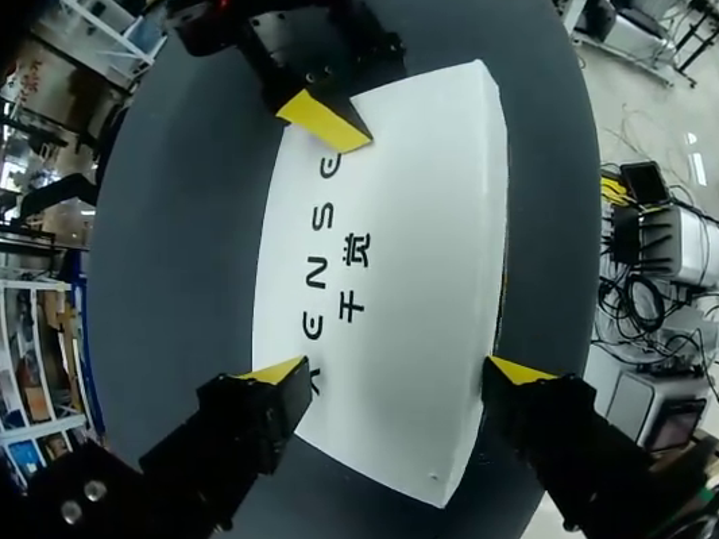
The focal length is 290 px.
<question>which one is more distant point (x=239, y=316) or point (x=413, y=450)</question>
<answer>point (x=239, y=316)</answer>
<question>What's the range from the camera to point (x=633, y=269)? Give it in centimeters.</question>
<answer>62.1</answer>
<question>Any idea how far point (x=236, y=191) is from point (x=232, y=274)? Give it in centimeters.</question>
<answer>7.6</answer>
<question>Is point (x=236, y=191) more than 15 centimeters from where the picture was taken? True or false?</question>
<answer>true</answer>
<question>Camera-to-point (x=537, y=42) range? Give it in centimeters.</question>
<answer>17.0</answer>
